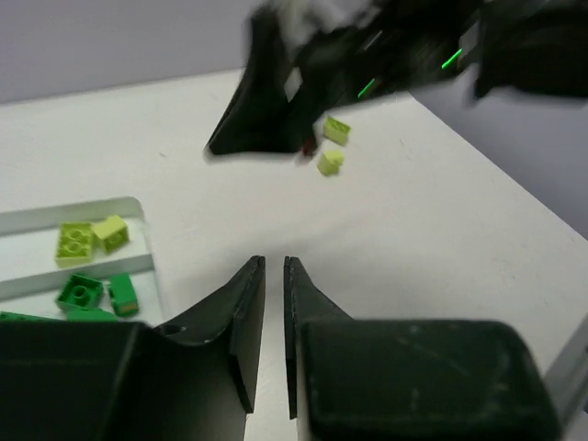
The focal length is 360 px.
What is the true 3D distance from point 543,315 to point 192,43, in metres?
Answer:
I'd say 0.692 metres.
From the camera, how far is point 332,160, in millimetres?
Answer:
It's roughly 564 millimetres from the lens.
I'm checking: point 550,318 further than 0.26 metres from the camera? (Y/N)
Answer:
Y
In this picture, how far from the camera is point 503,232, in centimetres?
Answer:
The depth is 60.5 centimetres.
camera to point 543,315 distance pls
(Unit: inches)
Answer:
Close to 20.3 inches.
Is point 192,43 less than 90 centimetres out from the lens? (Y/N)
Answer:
Y
